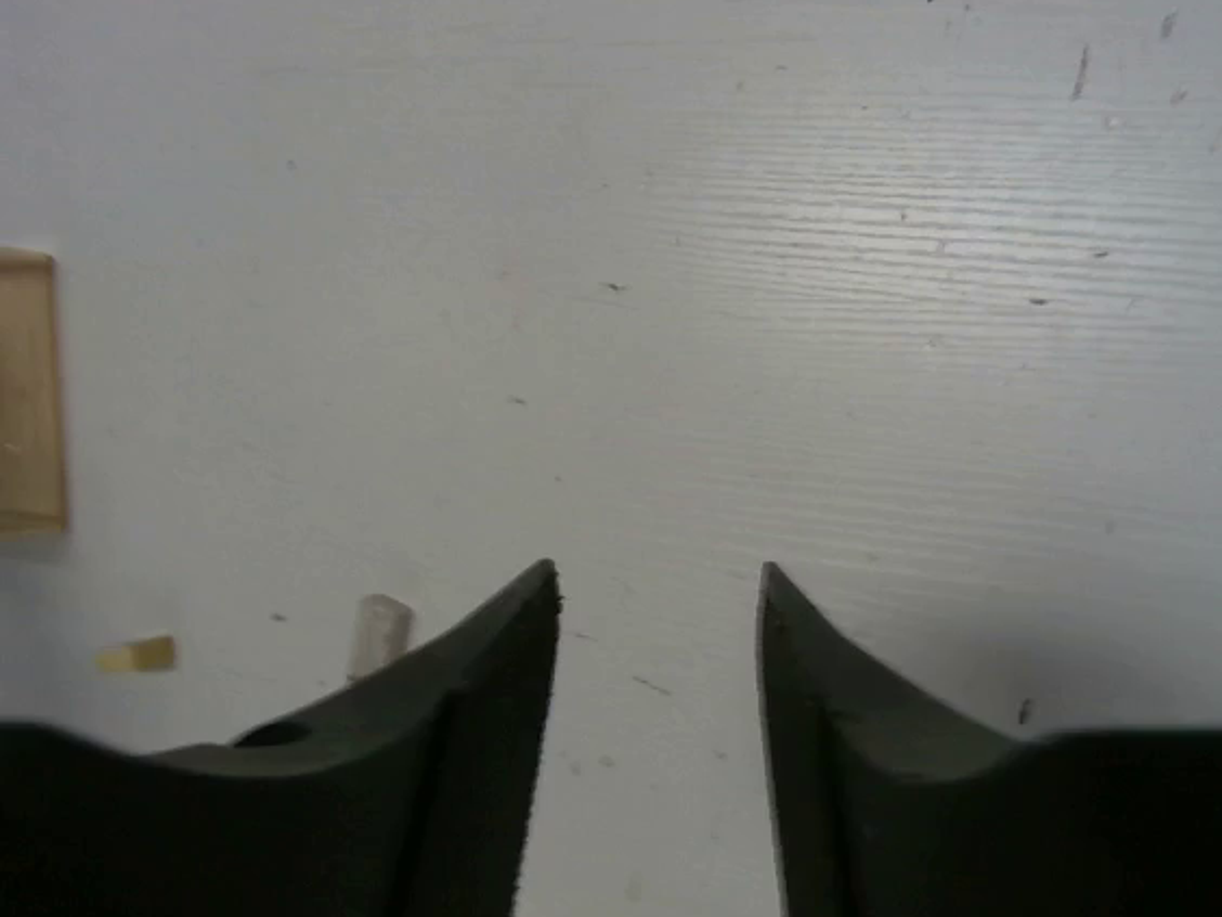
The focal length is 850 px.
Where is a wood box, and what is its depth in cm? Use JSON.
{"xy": [27, 389], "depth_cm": 47.9}
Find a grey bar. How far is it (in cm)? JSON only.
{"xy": [380, 631], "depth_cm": 37.4}
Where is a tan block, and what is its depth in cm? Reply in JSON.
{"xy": [135, 653], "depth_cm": 43.3}
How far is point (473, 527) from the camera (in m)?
0.361
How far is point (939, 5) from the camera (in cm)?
26.9
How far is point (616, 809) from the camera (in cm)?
34.5
